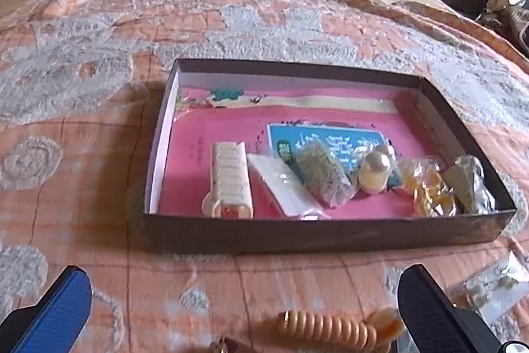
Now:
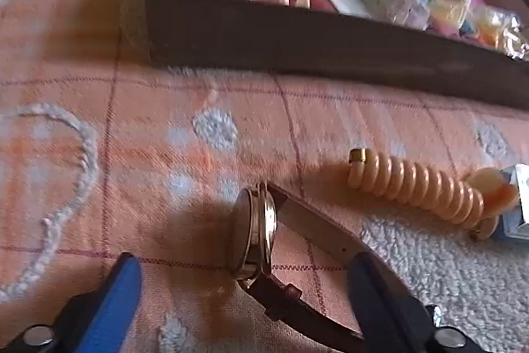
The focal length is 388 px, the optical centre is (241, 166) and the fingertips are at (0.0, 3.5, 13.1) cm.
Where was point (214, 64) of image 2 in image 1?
[193, 251]
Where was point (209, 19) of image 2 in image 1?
[186, 229]
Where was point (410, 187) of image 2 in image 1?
[319, 332]
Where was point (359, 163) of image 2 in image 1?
[284, 322]
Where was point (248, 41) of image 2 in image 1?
[214, 239]
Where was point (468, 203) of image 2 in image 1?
[363, 337]
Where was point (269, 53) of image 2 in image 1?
[229, 243]
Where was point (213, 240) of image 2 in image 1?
out of view
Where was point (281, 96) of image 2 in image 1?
[238, 273]
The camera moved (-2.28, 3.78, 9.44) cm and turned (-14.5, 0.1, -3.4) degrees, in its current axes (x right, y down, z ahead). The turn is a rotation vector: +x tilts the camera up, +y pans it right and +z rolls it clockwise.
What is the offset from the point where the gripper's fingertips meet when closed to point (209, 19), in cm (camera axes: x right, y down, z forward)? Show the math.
In image 1: (186, 229)
Lens distortion: too large to triangulate
Depth by eye ≈ 15.6 cm
Right of the camera ≈ -1.4 cm
Down from the camera ≈ -6.2 cm
Offset = (right, down, depth) - fingertips = (-1.4, -6.2, 15.6) - (0.0, 3.5, 13.1) = (-1.4, -9.7, 2.5) cm
Would the fingertips close on that exact spot? no
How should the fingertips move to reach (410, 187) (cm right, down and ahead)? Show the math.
In image 1: (319, 332)
Lens distortion: large, but it has little effect on this depth
Without the rotation = (319, 332) rotated by (14.5, -0.1, 3.4) degrees = (306, 229)
Shift in x = 306 - 410 = -104 px
Pixels from centre = 306 - 241 = 65 px
Depth = (focal length * move right - pixels from centre * move ahead) / shift = (388 * (-2.28) - 65 * 9.44) / (-104) = (-884.64 - 613.6) / (-104) = -1498.24 / (-104) = 14.4 cm
Right of the camera ≈ 6.7 cm
Down from the camera ≈ 0.8 cm
Offset = (right, down, depth) - fingertips = (6.7, 0.8, 14.4) - (0.0, 3.5, 13.1) = (6.7, -2.7, 1.3) cm
Would the fingertips close on that exact spot? no
